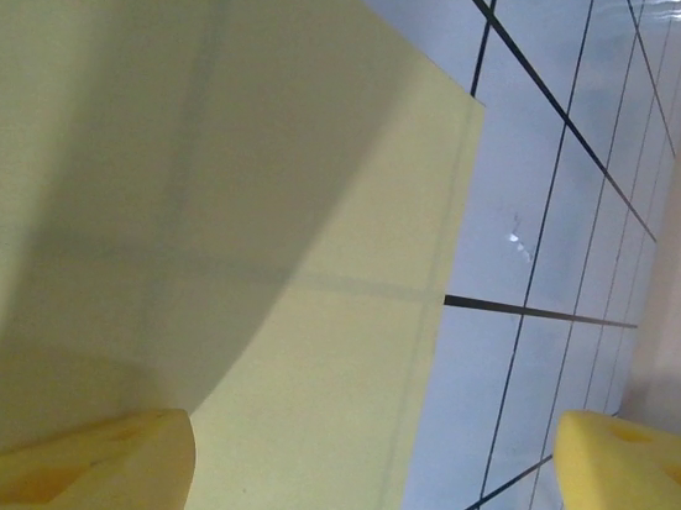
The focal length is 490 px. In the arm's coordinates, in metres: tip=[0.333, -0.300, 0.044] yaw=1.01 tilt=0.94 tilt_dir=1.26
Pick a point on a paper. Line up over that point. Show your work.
Paper: pixel (218, 201)
Spot straight below the gripper: (255, 378)
Offset right in the picture ≈ -0.006 m
Offset up in the picture ≈ 0.042 m
Picture right, in the arm's axes = (cos(yaw), sin(yaw)) = (cos(1.01), sin(1.01)) = (0.532, 0.847)
Picture up, in the arm's axes = (-sin(yaw), cos(yaw)) = (-0.847, 0.532)
Move = offset right × picture right + offset up × picture up = -0.006 × (0.532, 0.847) + 0.042 × (-0.847, 0.532) = (-0.039, 0.017) m
Target = tip + move = (0.333, -0.300) + (-0.039, 0.017) = (0.294, -0.283) m
Distance to move = √((-0.039)² + 0.017²) = 0.043 m
Lined up already (within 0.02 m)? 0.043 ≥ 0.02, so no
